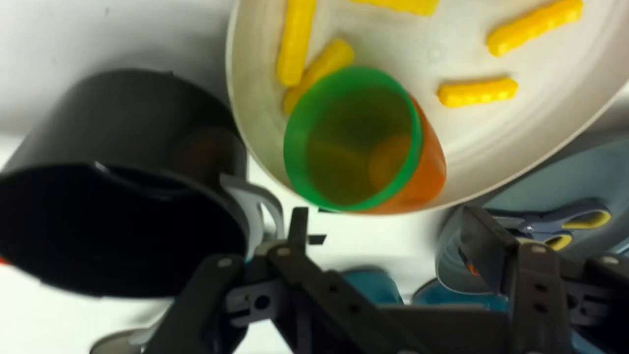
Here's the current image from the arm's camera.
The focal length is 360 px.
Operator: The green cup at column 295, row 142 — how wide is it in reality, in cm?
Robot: Close to 7.4 centimetres.
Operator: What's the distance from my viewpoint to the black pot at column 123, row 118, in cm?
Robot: About 17.3 centimetres.
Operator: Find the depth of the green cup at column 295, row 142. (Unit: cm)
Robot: 19.4 centimetres, roughly.
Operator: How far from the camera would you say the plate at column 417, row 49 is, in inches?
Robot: About 8.6 inches from the camera.
